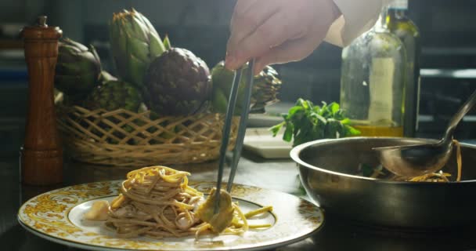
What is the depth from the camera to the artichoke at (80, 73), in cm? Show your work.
Edges: (73, 40), (73, 101)
Real size parallel to the image plane ~ 11.9 cm
Size in the image = 101 - 40 = 61 px
Focal length ~ 650 px
Depth = focal length * real size / size in the image = 650 * 11.9 / 61 = 126.8 cm
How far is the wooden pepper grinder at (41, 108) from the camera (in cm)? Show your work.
Edges: (42, 15), (41, 185)
Real size parallel to the image plane ~ 28.3 cm
Size in the image = sqrt((42 - 41)**2 + (185 - 15)**2) = 170 px
Depth = focal length * real size / size in the image = 650 * 28.3 / 170 = 108.2 cm
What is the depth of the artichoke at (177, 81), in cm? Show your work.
Edges: (177, 47), (177, 116)
Real size parallel to the image plane ~ 12.9 cm
Size in the image = 116 - 47 = 69 px
Depth = focal length * real size / size in the image = 650 * 12.9 / 69 = 121.5 cm
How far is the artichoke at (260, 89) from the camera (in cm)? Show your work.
Edges: (212, 87), (280, 87)
Real size parallel to the image plane ~ 13.7 cm
Size in the image = 280 - 212 = 68 px
Depth = focal length * real size / size in the image = 650 * 13.7 / 68 = 131.0 cm
